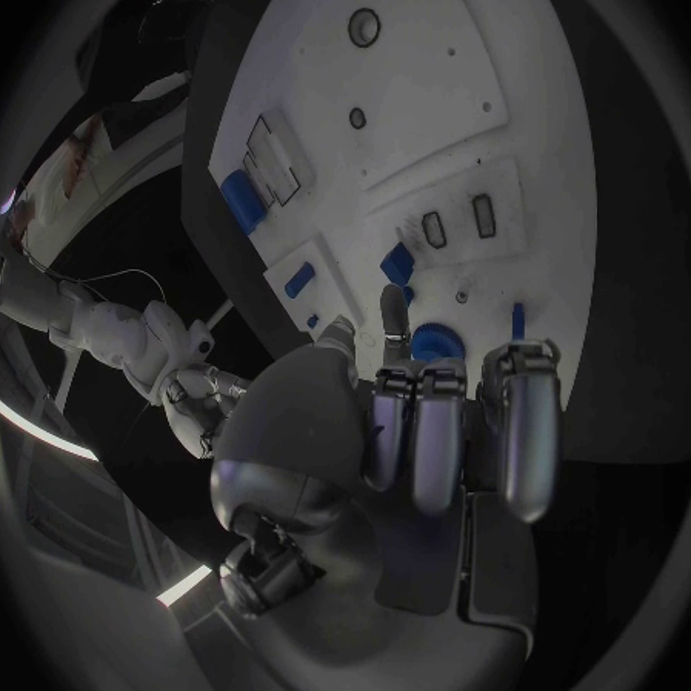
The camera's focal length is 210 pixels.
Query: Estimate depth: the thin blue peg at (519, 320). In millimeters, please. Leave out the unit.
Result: 116
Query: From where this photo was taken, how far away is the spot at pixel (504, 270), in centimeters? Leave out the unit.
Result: 12.1
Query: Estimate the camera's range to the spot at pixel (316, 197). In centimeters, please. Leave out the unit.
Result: 18.3
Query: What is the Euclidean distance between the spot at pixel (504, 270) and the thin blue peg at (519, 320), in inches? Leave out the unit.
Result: 1.2
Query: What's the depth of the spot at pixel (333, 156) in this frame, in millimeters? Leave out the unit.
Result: 146
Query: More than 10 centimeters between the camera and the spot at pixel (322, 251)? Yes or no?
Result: Yes
